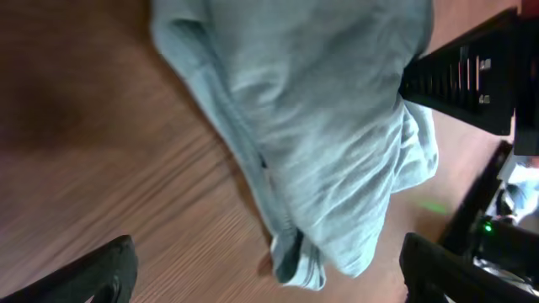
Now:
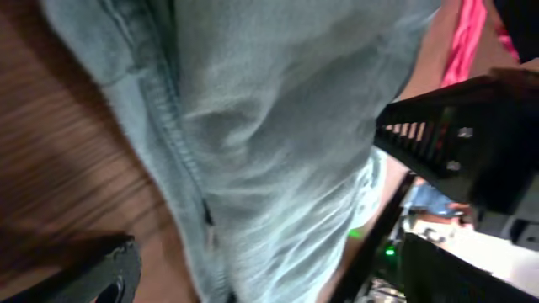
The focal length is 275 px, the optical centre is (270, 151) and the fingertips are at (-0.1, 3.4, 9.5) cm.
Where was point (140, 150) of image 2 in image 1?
[210, 115]
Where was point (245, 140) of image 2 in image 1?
[273, 99]
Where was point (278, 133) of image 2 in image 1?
[297, 93]
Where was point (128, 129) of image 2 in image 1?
[201, 103]
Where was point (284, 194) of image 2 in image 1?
[308, 135]
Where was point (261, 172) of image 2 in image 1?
[287, 119]
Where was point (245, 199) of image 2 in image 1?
[281, 142]
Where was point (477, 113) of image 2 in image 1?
[488, 45]
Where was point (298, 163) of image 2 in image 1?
[316, 110]
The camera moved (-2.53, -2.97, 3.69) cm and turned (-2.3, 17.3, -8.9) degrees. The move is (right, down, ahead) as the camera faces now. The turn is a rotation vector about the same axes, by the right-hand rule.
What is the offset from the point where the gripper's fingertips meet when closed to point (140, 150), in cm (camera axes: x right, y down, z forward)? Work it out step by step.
Match in image 1: (210, 115)
Lens distortion: small
With the camera's turn undone = (210, 115) rotated by (2.3, -17.3, 8.9) degrees = (122, 82)
Shift in y = 82 − 150 = -68 px
Pixels from centre = 82 − 151 = -69 px
Depth = (focal length × move down − pixels from centre × move ahead) / shift = (275 × (-2.97) − (-69) × 3.69) / (-68) = (-816.75 − (-254.61)) / (-68) = -562.14 / (-68) = 8.3 cm
Right of the camera = (x − centre x) × depth / focal length = (140 − 270) × 8.3 / 275 = -3.9 cm
Down from the camera = (y − centre y) × depth / focal length = (150 − 151) × 8.3 / 275 = 0.0 cm
Offset = (right, down, depth) − fingertips = (-3.9, 0.0, 8.3) − (-0.1, 3.4, 9.5) = (-3.8, -3.4, -1.2) cm
Is that point where the fingertips would close? no
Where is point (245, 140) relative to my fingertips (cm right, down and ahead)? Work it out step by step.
Match in image 1: (273, 99)
Lens distortion: small
With the camera's turn undone = (273, 99) rotated by (2.3, -17.3, 8.9) degrees = (197, 80)
Shift in y = 80 − 140 = -60 px
Pixels from centre = 80 − 151 = -71 px
Depth = (focal length × move down − pixels from centre × move ahead) / shift = (275 × (-2.97) − (-71) × 3.69) / (-60) = (-816.75 − (-261.99)) / (-60) = -554.76 / (-60) = 9.2 cm
Right of the camera = (x − centre x) × depth / focal length = (245 − 270) × 9.2 / 275 = -0.8 cm
Down from the camera = (y − centre y) × depth / focal length = (140 − 151) × 9.2 / 275 = -0.4 cm
Offset = (right, down, depth) − fingertips = (-0.8, -0.4, 9.2) − (-0.1, 3.4, 9.5) = (-0.7, -3.8, -0.3) cm
Is that point where the fingertips would close? no
